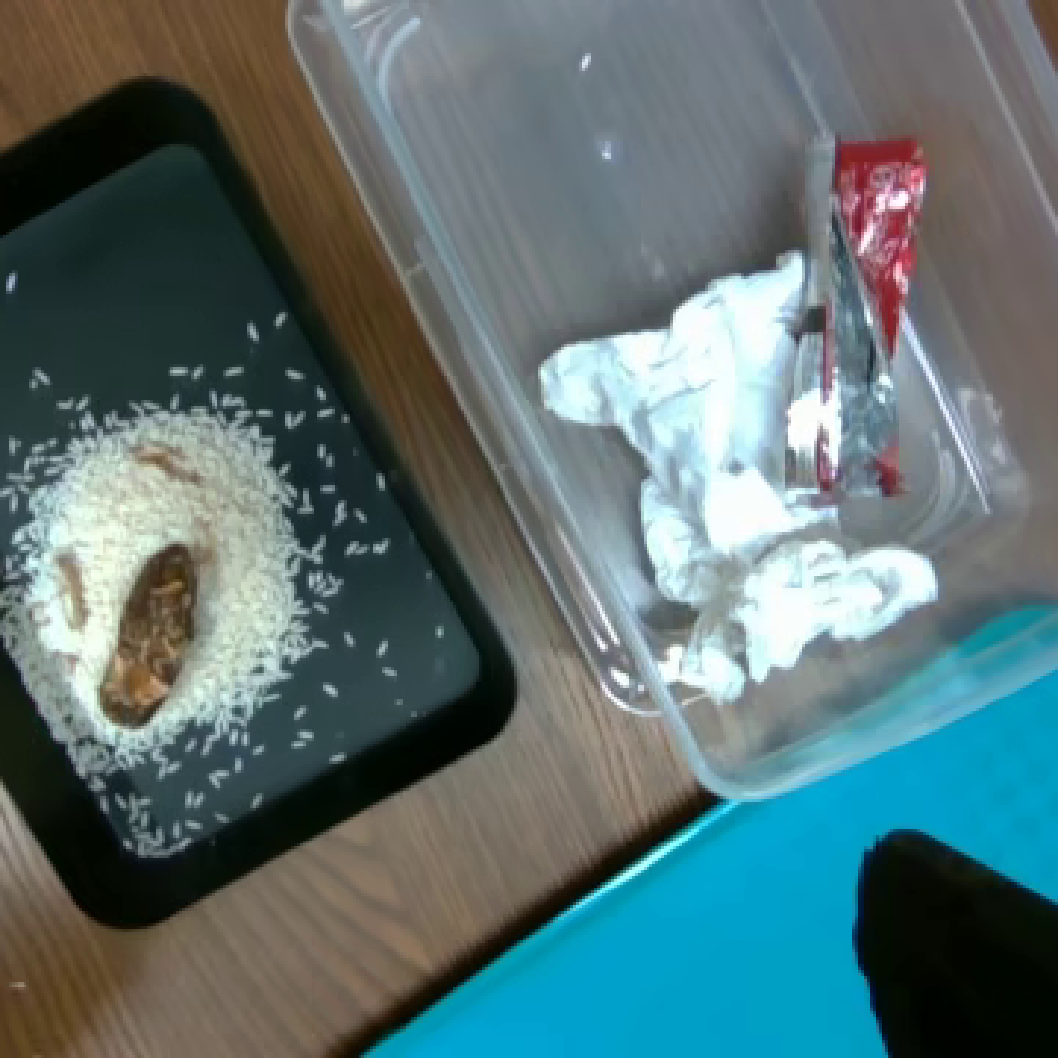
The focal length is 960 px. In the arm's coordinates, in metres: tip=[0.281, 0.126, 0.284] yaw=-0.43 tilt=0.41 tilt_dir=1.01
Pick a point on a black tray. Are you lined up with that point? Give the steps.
Black tray: pixel (107, 216)
Spot straight below the gripper: (364, 580)
Gap right in the picture ≈ -0.101 m
Gap up in the picture ≈ 0.141 m
Picture right, in the arm's axes = (cos(yaw), sin(yaw)) = (cos(-0.43), sin(-0.43)) = (0.909, -0.417)
Picture up, in the arm's axes = (-sin(yaw), cos(yaw)) = (0.417, 0.909)
Move = gap right · picture right + gap up · picture up = -0.101 · (0.909, -0.417) + 0.141 · (0.417, 0.909) = (-0.033, 0.170) m
New position = tip + move = (0.281, 0.126) + (-0.033, 0.170) = (0.248, 0.296) m
Length of the move = √((-0.033)² + 0.170²) = 0.173 m
Lined up (within 0.02 m)? 0.173 ≥ 0.02, so no
